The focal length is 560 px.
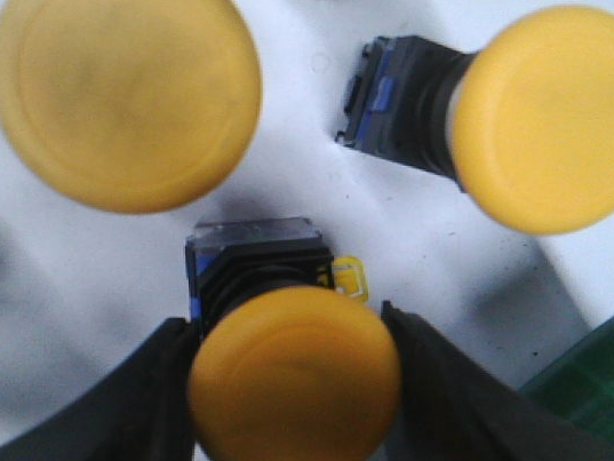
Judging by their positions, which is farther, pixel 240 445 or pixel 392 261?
pixel 392 261

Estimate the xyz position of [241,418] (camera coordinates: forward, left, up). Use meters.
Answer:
(0.096, 0.011, -0.032)

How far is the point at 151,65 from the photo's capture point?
0.257 feet

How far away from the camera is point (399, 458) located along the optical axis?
107 millimetres

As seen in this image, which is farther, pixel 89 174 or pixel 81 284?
pixel 81 284

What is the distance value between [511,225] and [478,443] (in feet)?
0.131

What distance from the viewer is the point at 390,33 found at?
0.529ft

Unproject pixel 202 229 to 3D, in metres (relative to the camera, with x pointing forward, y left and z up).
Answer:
(0.159, 0.030, 0.000)

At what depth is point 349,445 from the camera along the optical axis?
0.332 feet

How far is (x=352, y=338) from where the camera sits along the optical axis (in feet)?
0.318

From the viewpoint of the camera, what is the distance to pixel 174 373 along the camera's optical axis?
0.326 ft

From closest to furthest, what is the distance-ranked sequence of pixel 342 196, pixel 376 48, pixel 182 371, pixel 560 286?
1. pixel 182 371
2. pixel 376 48
3. pixel 342 196
4. pixel 560 286

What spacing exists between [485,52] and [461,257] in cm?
10.0

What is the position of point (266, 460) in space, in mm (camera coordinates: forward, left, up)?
(98, 7, -40)

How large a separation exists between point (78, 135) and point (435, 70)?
0.078 m

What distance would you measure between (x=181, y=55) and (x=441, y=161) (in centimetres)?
5.8

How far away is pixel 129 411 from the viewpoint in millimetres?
80

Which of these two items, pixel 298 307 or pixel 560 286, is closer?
pixel 298 307

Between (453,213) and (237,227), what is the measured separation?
0.070 meters

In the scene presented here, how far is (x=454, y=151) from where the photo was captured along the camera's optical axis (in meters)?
0.096

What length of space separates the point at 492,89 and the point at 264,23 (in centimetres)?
8.2

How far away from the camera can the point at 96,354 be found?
16.4cm

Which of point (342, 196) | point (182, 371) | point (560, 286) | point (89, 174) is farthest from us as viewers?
point (560, 286)
